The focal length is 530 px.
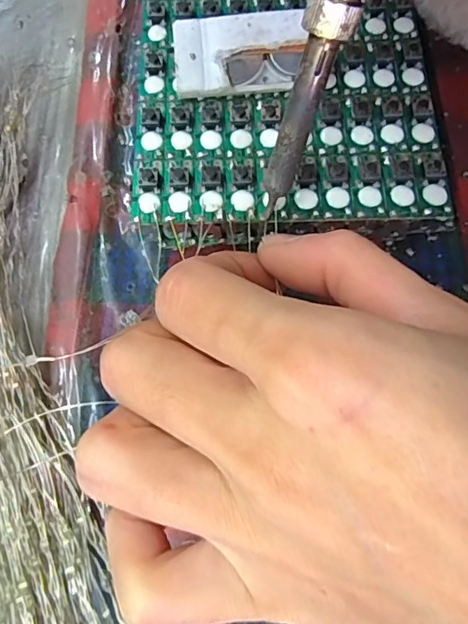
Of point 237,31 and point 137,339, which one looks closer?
point 137,339

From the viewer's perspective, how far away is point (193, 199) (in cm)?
15.7

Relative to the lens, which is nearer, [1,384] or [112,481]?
[112,481]

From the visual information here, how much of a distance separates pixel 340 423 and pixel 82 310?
10.8 centimetres

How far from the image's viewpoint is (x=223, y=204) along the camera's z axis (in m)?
0.156

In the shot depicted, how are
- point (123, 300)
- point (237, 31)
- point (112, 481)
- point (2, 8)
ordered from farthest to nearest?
point (2, 8) → point (123, 300) → point (237, 31) → point (112, 481)

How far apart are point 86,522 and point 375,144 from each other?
0.140 m

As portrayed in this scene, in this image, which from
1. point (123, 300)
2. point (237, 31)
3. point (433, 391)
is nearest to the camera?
point (433, 391)

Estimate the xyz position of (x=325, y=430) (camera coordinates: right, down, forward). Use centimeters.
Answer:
(1.5, 1.9, 9.2)

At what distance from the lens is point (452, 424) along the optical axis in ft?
0.293

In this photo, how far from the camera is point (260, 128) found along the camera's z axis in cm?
16.3

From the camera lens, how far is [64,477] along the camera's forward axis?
157 mm

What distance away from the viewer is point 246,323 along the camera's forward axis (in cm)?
10.3

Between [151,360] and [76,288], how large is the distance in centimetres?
7.1

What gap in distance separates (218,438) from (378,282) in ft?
0.167

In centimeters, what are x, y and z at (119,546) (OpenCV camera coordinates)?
(-2.5, 5.0, 12.1)

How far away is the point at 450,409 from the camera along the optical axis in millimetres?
90

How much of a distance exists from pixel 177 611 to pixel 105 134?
15.3cm

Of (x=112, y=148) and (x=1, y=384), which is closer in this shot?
(x=1, y=384)

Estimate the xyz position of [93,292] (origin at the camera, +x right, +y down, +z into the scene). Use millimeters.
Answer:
(-47, -7, 176)

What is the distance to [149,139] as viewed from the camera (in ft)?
0.531

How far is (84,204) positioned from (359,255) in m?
0.103

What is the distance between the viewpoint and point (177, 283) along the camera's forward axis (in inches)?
4.63
